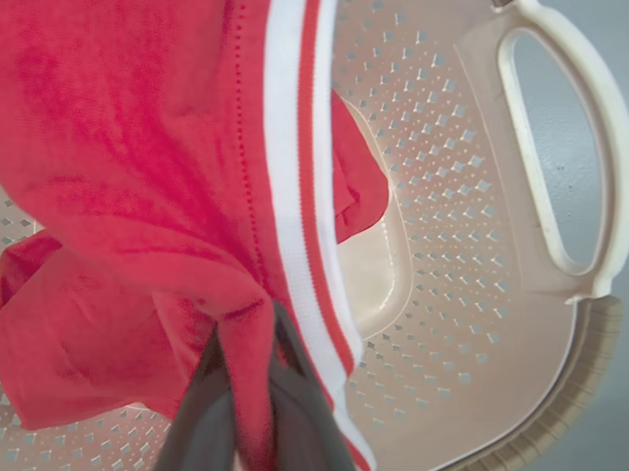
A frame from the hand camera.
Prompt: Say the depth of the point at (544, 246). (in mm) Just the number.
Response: 189

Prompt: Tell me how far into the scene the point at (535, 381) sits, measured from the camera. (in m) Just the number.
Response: 0.182

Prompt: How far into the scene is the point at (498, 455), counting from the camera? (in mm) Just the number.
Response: 164

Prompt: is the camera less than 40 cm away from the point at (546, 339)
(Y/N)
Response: Y

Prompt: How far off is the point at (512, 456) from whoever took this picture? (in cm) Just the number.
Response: 16.2

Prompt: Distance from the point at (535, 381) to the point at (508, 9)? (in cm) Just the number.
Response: 14.6

